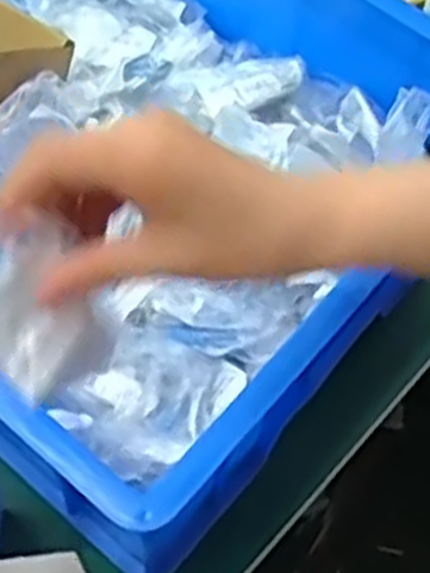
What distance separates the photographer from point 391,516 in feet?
4.348

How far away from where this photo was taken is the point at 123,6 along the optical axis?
2.267 ft

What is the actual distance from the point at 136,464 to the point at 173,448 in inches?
0.89

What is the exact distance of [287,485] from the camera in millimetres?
598

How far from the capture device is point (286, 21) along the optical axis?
0.633 m

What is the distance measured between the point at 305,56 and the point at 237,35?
0.062 metres

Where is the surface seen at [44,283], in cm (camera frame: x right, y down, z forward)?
(-6.3, -0.2, 35.4)

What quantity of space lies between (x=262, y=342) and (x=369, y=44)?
203 millimetres

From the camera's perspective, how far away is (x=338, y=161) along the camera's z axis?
0.588 m

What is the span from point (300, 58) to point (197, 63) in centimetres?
8.0

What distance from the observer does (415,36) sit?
56.6 cm

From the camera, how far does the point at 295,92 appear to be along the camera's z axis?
0.637 meters

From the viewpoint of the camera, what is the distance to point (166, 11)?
0.688 m

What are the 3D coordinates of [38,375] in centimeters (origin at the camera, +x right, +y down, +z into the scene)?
(-6.7, 3.3, 36.9)

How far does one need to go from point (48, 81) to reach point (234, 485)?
27.7 centimetres

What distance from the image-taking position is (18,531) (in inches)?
23.24

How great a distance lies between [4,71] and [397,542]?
948 mm

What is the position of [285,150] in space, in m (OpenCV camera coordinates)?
(0.044, -0.085, 0.576)
